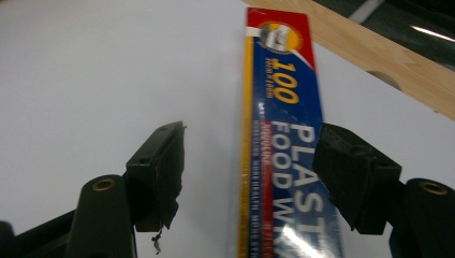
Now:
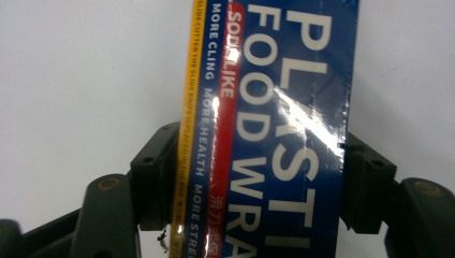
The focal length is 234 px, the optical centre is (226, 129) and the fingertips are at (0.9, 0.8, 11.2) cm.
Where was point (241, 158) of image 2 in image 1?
[278, 198]
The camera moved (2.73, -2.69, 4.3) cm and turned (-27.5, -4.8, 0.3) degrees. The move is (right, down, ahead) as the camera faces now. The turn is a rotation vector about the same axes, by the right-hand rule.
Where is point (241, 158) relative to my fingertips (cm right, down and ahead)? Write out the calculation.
In image 1: (278, 198)
Lens distortion: small
Without the rotation = (278, 198) rotated by (27.5, 4.8, -0.3) degrees = (298, 83)
Disparity in y = 83 − 158 = -75 px
Pixels from centre = 83 − 129 = -46 px
Depth = (focal length × move down − pixels from centre × move ahead) / disparity = (234 × (-2.69) − (-46) × 4.3) / (-75) = (-629.46 − (-197.8)) / (-75) = -431.66 / (-75) = 5.8 cm
Right of the camera = (x − centre x) × depth / focal length = (241 − 226) × 5.8 / 234 = 0.4 cm
Down from the camera = (y − centre y) × depth / focal length = (158 − 129) × 5.8 / 234 = 0.7 cm
From the fingertips = (right, down, depth) − fingertips = (0.4, 0.7, 5.8) − (0.9, 0.8, 11.2) = (-0.5, -0.1, -5.4) cm
If I closed now, would that point be between the fingertips? no
